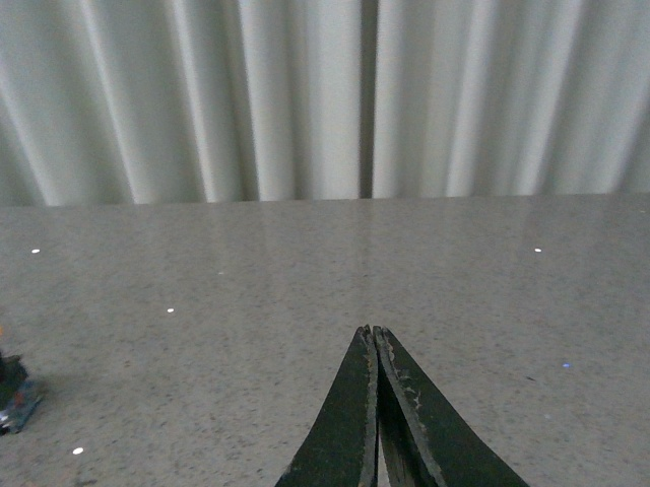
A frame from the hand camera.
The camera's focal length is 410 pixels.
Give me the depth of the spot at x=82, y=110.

Somewhere near 59.2 cm.

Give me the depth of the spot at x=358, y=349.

Somewhere near 8.7 cm.

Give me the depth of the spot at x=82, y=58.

Somewhere near 55.7 cm.

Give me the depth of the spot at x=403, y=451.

Somewhere near 7.2 cm.

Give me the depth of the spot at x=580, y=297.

Somewhere near 40.5 cm.

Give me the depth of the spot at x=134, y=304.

Somewhere near 40.3 cm.

